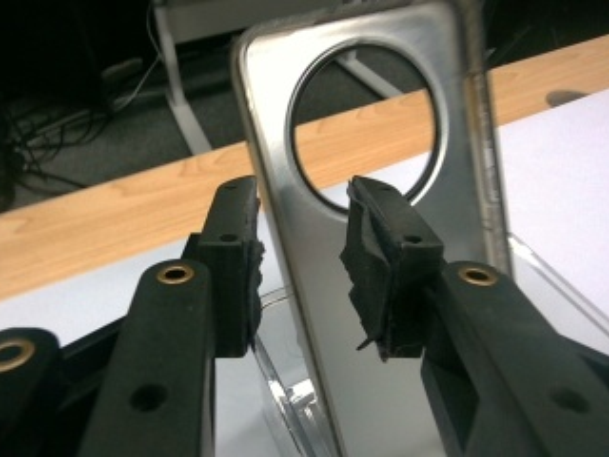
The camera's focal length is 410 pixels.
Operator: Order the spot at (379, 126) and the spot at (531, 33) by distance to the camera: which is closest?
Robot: It looks like the spot at (379, 126) is nearer.
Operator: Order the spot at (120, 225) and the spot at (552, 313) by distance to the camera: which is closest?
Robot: It looks like the spot at (552, 313) is nearer.
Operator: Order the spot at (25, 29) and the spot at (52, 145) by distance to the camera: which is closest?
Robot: It looks like the spot at (25, 29) is nearer.
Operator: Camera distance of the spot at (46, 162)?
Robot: About 135.4 centimeters.
